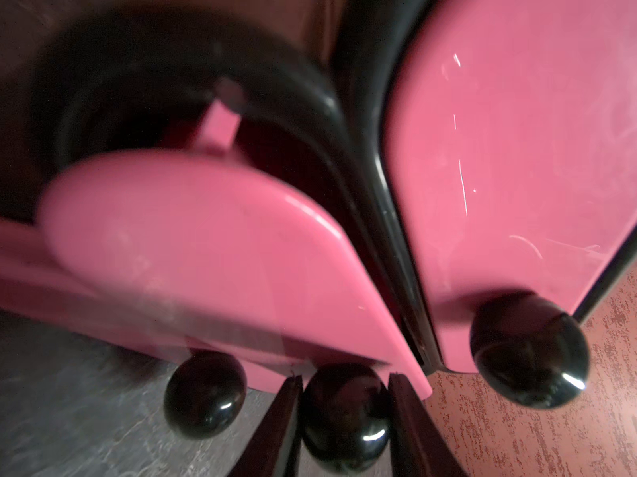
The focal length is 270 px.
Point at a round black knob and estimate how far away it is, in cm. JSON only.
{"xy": [204, 400], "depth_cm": 10.0}
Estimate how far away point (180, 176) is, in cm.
3.9
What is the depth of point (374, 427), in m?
0.078
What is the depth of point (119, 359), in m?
0.112
